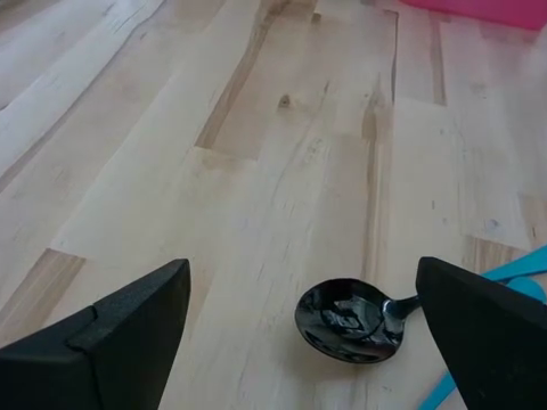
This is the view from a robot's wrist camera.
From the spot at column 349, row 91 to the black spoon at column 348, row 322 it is 8.1 inches.
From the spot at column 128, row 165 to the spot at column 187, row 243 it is 2.7 inches.
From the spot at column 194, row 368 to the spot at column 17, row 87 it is 9.3 inches.
